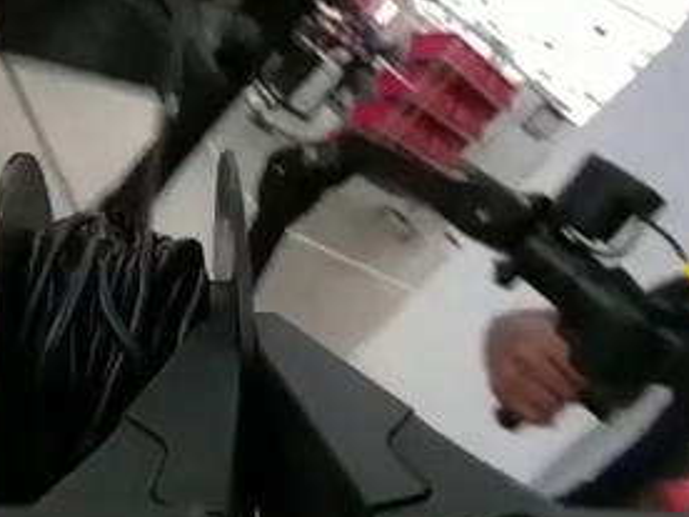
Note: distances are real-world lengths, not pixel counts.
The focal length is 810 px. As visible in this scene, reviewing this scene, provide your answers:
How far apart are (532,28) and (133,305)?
14.700 feet

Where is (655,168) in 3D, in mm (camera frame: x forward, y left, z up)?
(3533, -1205, 367)

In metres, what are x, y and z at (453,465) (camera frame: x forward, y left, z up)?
(0.069, -0.008, -0.016)

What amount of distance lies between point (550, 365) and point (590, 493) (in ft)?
0.542

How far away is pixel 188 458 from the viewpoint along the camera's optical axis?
6.6 cm

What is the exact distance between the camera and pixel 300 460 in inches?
3.15

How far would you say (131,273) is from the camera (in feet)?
0.385

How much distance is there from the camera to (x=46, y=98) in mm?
3776

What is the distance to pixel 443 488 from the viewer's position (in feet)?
0.213

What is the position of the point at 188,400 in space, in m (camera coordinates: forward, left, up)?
(0.077, 0.015, -0.014)

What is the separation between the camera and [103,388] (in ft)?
0.375

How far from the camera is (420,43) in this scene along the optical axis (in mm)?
4858

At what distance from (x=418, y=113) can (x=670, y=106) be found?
155.3cm

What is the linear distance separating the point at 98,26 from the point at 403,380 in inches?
149.88

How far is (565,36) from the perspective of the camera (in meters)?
4.252

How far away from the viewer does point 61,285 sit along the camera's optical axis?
0.380 ft
